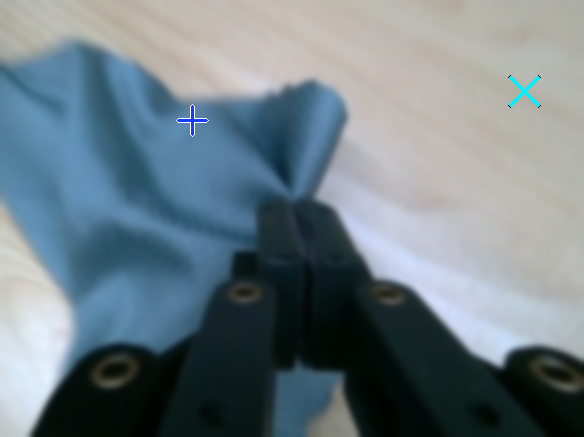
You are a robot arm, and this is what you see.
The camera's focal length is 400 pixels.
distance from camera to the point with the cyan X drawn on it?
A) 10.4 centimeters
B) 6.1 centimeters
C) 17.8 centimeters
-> C)
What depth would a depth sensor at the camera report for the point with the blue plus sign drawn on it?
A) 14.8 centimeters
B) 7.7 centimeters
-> A)
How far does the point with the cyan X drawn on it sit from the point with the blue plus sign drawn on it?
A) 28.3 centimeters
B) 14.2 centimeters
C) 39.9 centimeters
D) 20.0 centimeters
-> B)
